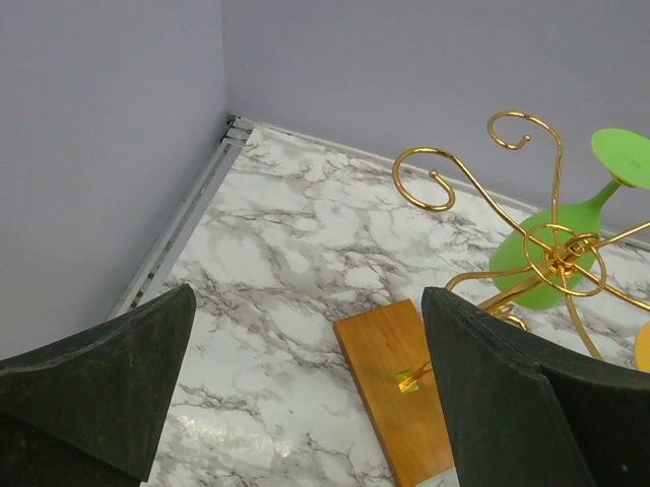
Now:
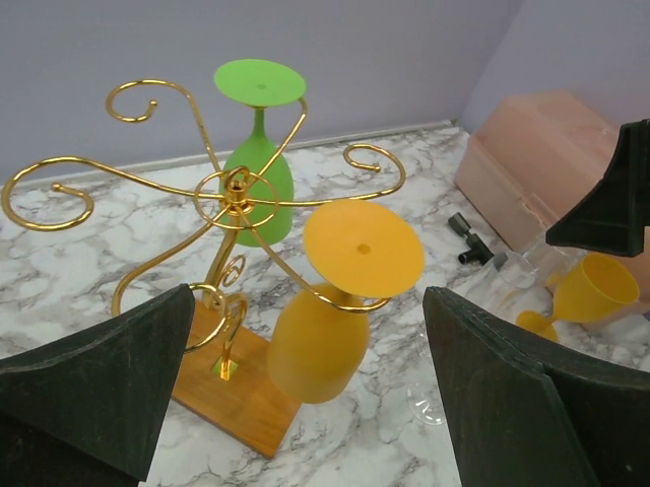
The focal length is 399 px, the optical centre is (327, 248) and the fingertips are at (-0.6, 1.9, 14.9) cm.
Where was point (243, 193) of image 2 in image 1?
[575, 257]
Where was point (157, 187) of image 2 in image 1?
[500, 212]
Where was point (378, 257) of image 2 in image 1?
out of view
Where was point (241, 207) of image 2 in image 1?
[564, 268]
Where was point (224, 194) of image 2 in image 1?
[556, 248]
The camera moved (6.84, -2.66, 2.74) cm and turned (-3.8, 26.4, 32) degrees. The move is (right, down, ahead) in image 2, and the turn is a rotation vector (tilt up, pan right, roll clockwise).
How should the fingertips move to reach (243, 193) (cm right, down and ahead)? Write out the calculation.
Same point in image 1: (575, 257)
Lens distortion: small
Without the rotation = (575, 257) rotated by (3.8, -26.4, -32) degrees = (340, 163)
Shift in x = 340 - 243 = 97 px
Pixels from centre = 340 - 327 = 13 px
Depth = (focal length * move right - pixels from centre * move ahead) / shift = (399 * 6.84 - 13 * 2.74) / 97 = (2729.16 - 35.62) / 97 = 2693.54 / 97 = 27.8 cm
Right of the camera = (x - centre x) * depth / focal length = (243 - 327) * 27.8 / 399 = -5.9 cm
Down from the camera = (y - centre y) * depth / focal length = (193 - 248) * 27.8 / 399 = -3.8 cm
From the fingertips = (right, down, depth) - fingertips = (-5.9, -3.8, 27.8) - (-0.6, 1.9, 14.9) = (-5.3, -5.7, 12.9) cm
Between the fingers? no
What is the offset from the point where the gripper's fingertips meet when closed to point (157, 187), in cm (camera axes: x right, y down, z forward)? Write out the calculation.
Same point in image 1: (500, 212)
Lens distortion: small
Without the rotation = (500, 212) rotated by (3.8, -26.4, -32) degrees = (267, 157)
Shift in x = 267 - 157 = 110 px
Pixels from centre = 267 - 327 = -60 px
Depth = (focal length * move right - pixels from centre * move ahead) / shift = (399 * 6.84 - (-60) * 2.74) / 110 = (2729.16 - (-164.4)) / 110 = 2893.56 / 110 = 26.3 cm
Right of the camera = (x - centre x) * depth / focal length = (157 - 327) * 26.3 / 399 = -11.2 cm
Down from the camera = (y - centre y) * depth / focal length = (187 - 248) * 26.3 / 399 = -4.0 cm
From the fingertips = (right, down, depth) - fingertips = (-11.2, -4.0, 26.3) - (-0.6, 1.9, 14.9) = (-10.6, -5.9, 11.4) cm
Between the fingers? no
